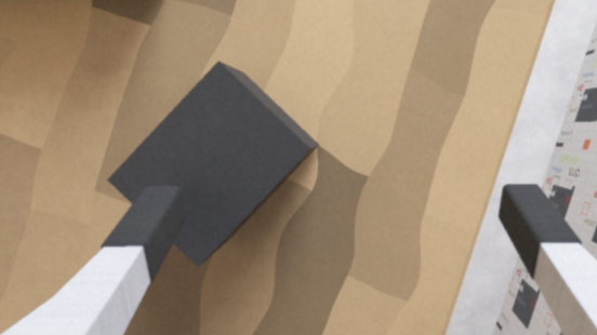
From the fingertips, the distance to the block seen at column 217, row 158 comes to 0.036 m.
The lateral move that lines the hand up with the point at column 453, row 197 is 0.036 m to the right.
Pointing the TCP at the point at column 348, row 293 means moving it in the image down.
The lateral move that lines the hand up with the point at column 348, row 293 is 0.002 m to the right.
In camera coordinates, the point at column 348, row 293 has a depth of 0.155 m.
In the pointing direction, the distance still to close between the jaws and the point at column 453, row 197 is 0.029 m.
